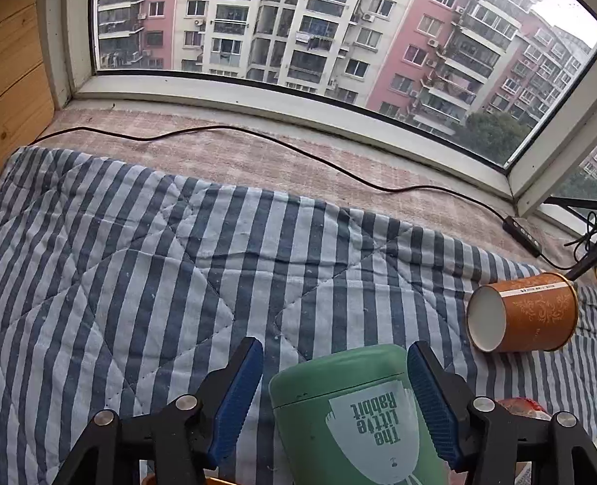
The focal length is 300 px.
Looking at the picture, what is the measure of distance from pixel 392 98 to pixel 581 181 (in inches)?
12.22

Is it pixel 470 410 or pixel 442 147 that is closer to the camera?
pixel 470 410

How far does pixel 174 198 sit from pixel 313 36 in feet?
0.744

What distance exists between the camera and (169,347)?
167 mm

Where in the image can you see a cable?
[286,145]

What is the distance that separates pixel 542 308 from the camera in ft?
0.572

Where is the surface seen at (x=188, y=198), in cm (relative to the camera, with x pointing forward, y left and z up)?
(22.9, 8.8, 3.6)

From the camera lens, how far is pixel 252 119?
1.074 feet

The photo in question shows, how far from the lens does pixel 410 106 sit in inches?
12.82

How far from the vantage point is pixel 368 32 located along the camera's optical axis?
26.1 centimetres

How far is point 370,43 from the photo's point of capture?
0.271m

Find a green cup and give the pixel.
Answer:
[363, 449]

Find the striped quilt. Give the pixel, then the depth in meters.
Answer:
(139,273), 0.186 meters

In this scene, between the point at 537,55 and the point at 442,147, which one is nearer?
the point at 537,55

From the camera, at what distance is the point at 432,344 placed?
0.199 meters

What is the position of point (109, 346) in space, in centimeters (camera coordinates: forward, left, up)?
(15.6, 12.3, -6.2)

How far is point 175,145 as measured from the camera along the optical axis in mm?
287

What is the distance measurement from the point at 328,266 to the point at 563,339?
7.92 inches

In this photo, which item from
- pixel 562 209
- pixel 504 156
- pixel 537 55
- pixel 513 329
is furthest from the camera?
pixel 562 209

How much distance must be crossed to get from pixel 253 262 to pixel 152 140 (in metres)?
0.196
